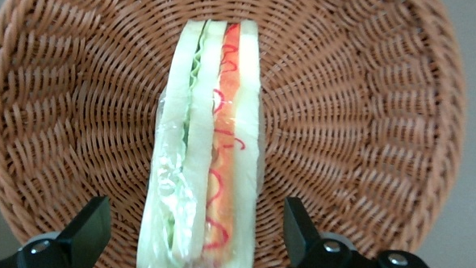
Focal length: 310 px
> how far sideways is the sandwich at [208, 164] from the tool tip
Use m.
0.006 m right
> For pointing straight at the sandwich at [208, 164], is the needed shift up or down in the camera frame?
Up
